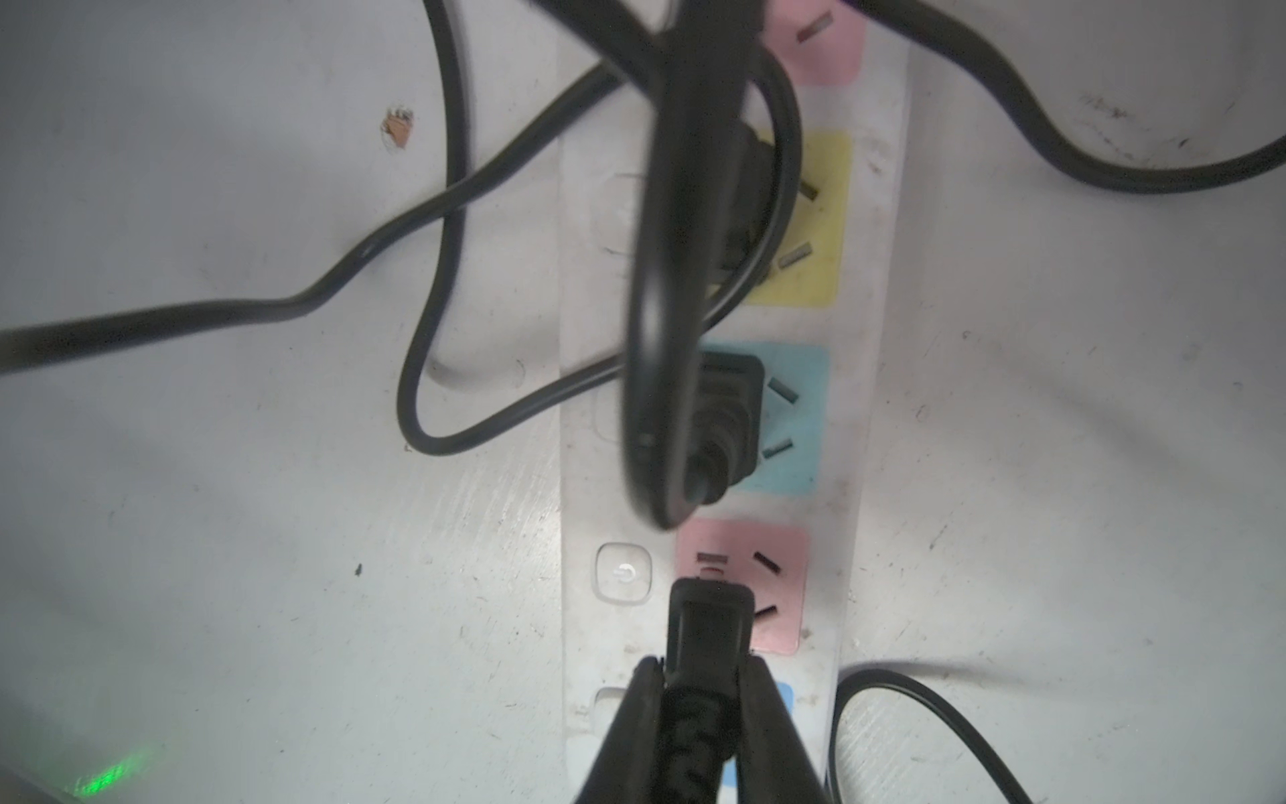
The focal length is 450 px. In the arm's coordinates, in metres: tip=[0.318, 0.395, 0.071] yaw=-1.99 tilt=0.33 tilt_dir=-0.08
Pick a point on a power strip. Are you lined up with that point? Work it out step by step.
Power strip: at (592, 500)
Spot straight below the gripper: (688, 675)
Offset right in the picture ≈ -0.028 m
Offset up in the picture ≈ 0.024 m
Picture right, in the arm's axes = (cos(yaw), sin(yaw)) = (cos(-1.99), sin(-1.99)) = (-0.407, -0.913)
Picture up, in the arm's axes = (-sin(yaw), cos(yaw)) = (0.913, -0.407)
Move = offset right × picture right + offset up × picture up = -0.028 × (-0.407, -0.913) + 0.024 × (0.913, -0.407) = (0.033, 0.016) m
New position = tip + move = (0.318, 0.395) + (0.033, 0.016) = (0.351, 0.411) m
Distance to move = √(0.033² + 0.016²) = 0.037 m
Lined up (within 0.02 m)? 0.037 ≥ 0.02, so no
